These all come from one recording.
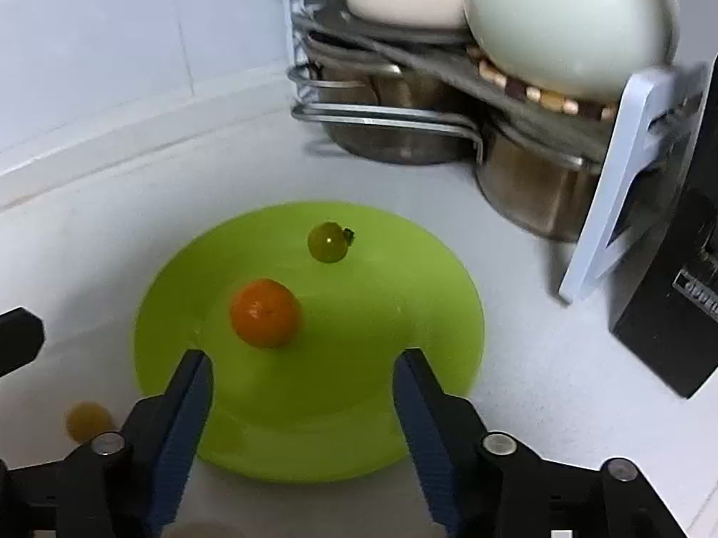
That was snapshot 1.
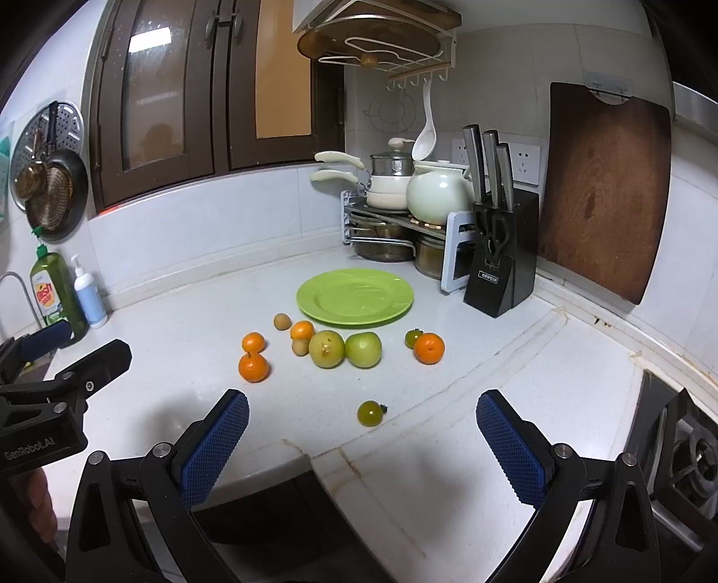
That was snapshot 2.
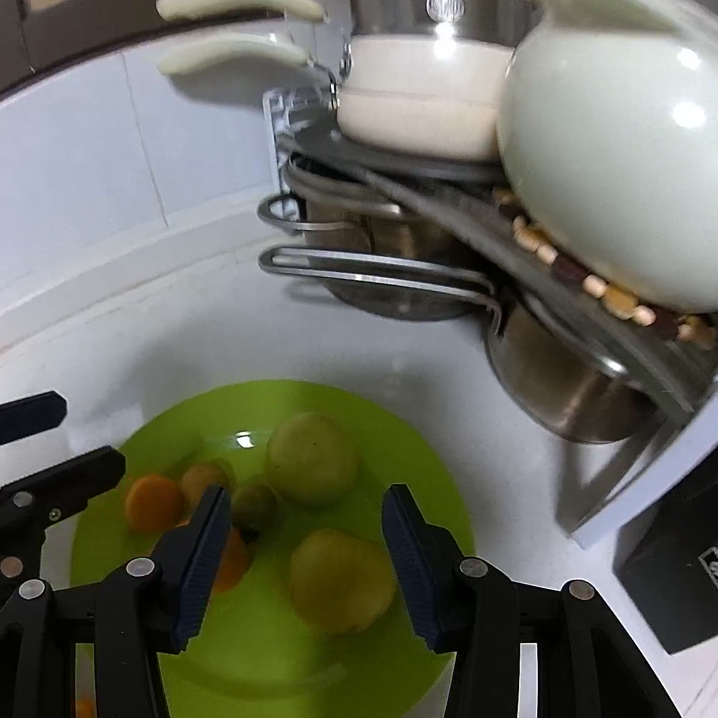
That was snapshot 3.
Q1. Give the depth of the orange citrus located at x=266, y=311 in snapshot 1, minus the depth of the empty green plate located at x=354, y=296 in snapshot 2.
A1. -11 in.

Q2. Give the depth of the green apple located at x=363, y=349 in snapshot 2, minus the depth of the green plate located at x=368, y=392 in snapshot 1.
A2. 4 in.

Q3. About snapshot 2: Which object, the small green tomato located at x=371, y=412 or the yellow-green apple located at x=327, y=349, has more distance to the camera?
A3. The yellow-green apple.

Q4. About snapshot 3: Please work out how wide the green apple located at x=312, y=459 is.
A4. About 2 in.

